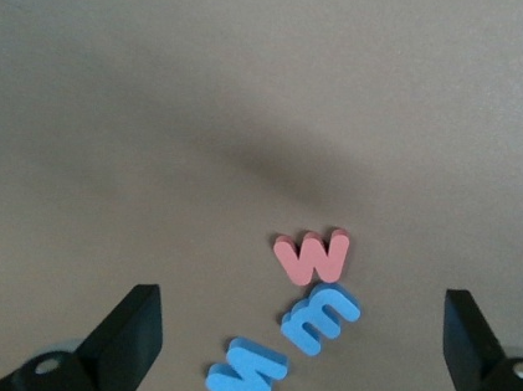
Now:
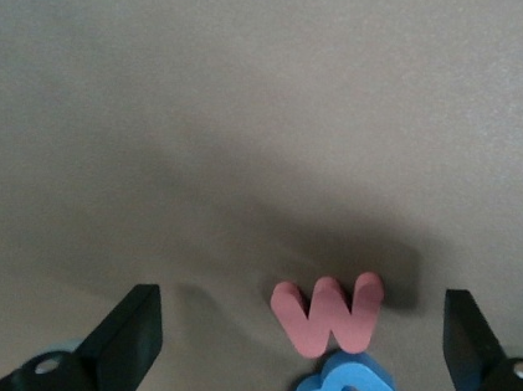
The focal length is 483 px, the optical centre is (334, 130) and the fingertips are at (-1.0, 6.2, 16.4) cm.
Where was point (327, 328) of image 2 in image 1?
[311, 266]
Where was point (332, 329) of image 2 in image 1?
[315, 267]
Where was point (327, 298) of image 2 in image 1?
[312, 246]
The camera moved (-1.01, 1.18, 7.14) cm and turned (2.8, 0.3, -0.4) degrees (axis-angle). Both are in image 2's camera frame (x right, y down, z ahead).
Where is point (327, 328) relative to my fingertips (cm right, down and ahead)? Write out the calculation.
In image 1: (311, 266)
Lens distortion: small
Without the rotation = (311, 266) rotated by (-2.8, -0.3, 0.4) degrees = (307, 292)
Parallax in y = 292 - 328 = -36 px
Pixels from centre = 292 - 130 = 162 px
Depth = (focal length · move down - pixels from centre · move ahead) / parallax = (483 · 1.18 - 162 · 7.14) / (-36) = (569.94 - 1156.68) / (-36) = -586.74 / (-36) = 16.3 cm
Right of the camera = (x - centre x) · depth / focal length = (327 - 334) · 16.3 / 483 = -0.2 cm
Down from the camera = (y - centre y) · depth / focal length = (328 - 130) · 16.3 / 483 = 6.7 cm
Offset = (right, down, depth) - fingertips = (-0.2, 6.7, 16.3) - (-1.0, 6.2, 16.4) = (0.8, 0.5, -0.1) cm
Would closing now pinch that exact spot? yes
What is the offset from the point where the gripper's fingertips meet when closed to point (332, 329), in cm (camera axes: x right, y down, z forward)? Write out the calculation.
In image 1: (315, 267)
Lens distortion: small
Without the rotation = (315, 267) rotated by (-2.8, -0.3, 0.4) degrees = (311, 293)
Parallax in y = 293 - 329 = -36 px
Pixels from centre = 293 - 130 = 163 px
Depth = (focal length · move down - pixels from centre · move ahead) / parallax = (483 · 1.18 - 163 · 7.14) / (-36) = (569.94 - 1163.82) / (-36) = -593.88 / (-36) = 16.5 cm
Right of the camera = (x - centre x) · depth / focal length = (332 - 334) · 16.5 / 483 = -0.1 cm
Down from the camera = (y - centre y) · depth / focal length = (329 - 130) · 16.5 / 483 = 6.8 cm
Offset = (right, down, depth) - fingertips = (-0.1, 6.8, 16.5) - (-1.0, 6.2, 16.4) = (0.9, 0.6, 0.1) cm
Would closing now pinch that exact spot? yes
